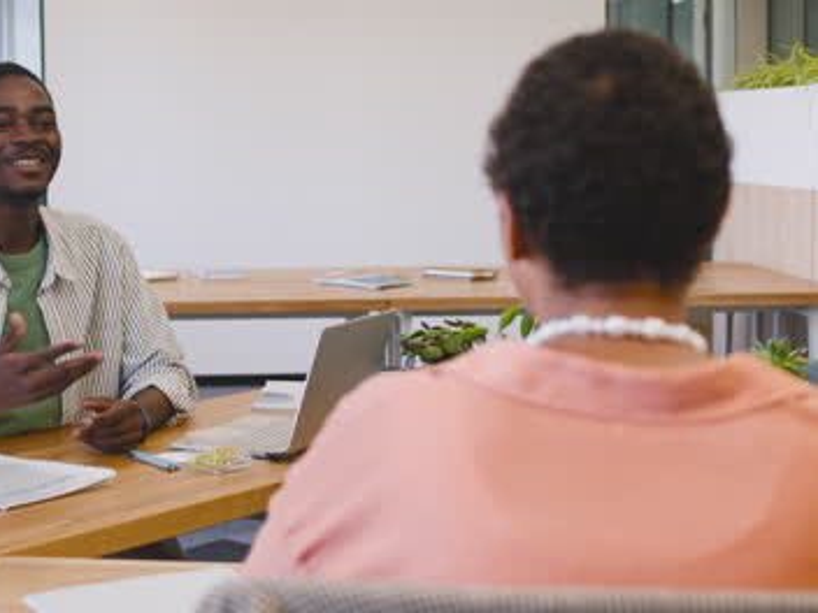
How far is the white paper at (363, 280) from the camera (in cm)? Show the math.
Edge pixels: (316, 282), (411, 282)
True size ≈ 32.9 cm
Apparent size = 411 − 316 = 95 px
Focal length ≈ 1470 px
Depth = focal length × true size ÷ apparent size = 1470 × 32.9 ÷ 95 = 509.1 cm
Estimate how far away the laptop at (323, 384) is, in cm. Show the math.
Edge pixels: (211, 449), (395, 311)
True size ≈ 38.7 cm
Apparent size = √((395 − 211)² + (449 − 311)²) = 230 px
Depth = focal length × true size ÷ apparent size = 1470 × 38.7 ÷ 230 = 247.3 cm
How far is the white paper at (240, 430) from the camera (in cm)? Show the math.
Edge pixels: (173, 443), (288, 446)
True size ≈ 20.7 cm
Apparent size = √((288 − 173)² + (446 − 443)²) = 115 px
Depth = focal length × true size ÷ apparent size = 1470 × 20.7 ÷ 115 = 264.6 cm
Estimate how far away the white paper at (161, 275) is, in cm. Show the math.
Edge pixels: (144, 276), (179, 276)
True size ≈ 13.1 cm
Apparent size = 179 − 144 = 35 px
Depth = focal length × true size ÷ apparent size = 1470 × 13.1 ÷ 35 = 550.2 cm
